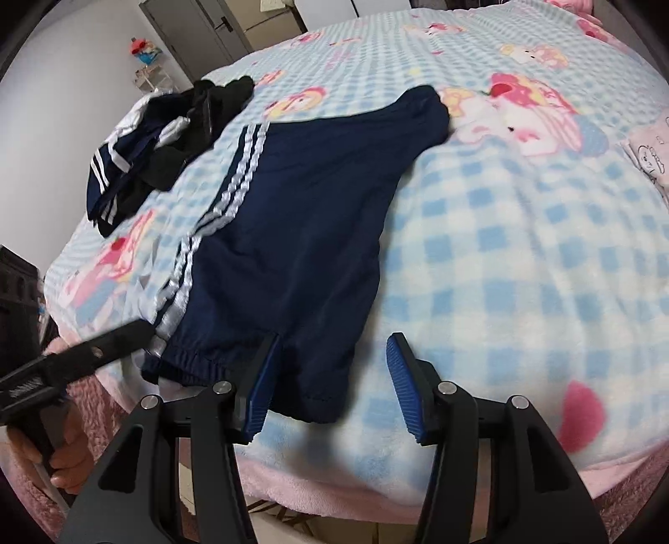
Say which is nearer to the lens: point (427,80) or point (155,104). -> Point (427,80).
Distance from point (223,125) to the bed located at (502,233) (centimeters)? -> 45.4 cm.
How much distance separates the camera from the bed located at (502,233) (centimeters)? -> 10.6 cm.
